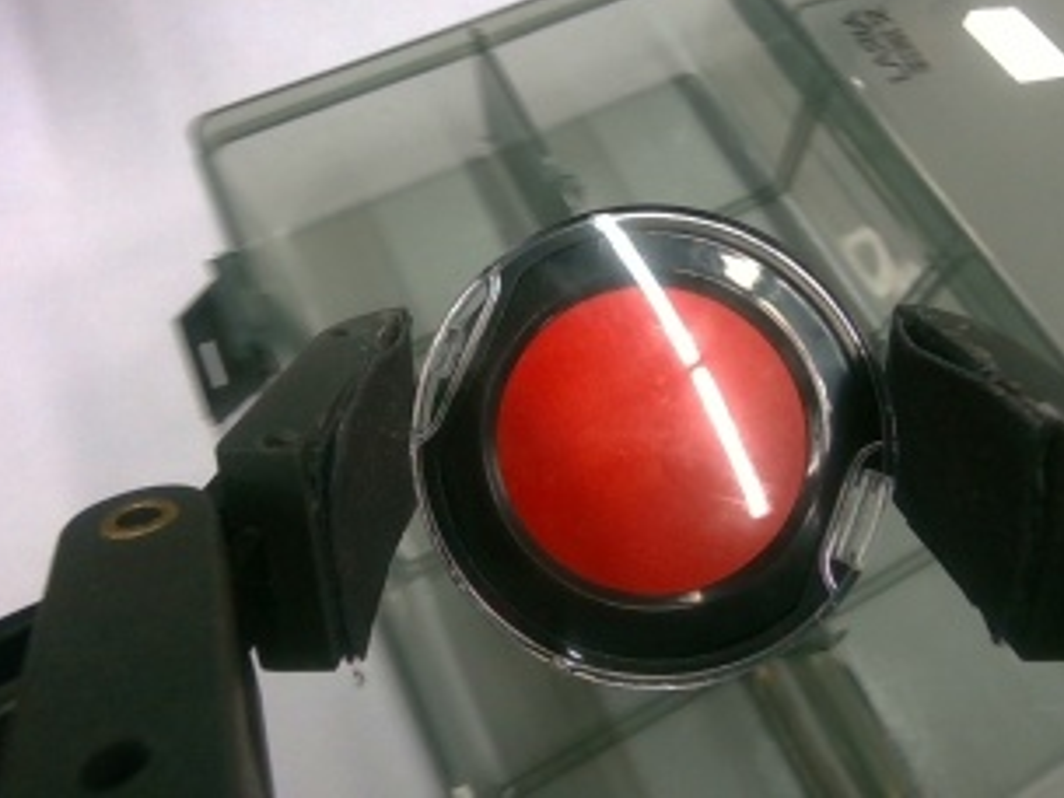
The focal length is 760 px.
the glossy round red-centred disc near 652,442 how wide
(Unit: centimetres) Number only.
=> 3.6
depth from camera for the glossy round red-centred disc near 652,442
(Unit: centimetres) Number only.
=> 8.9
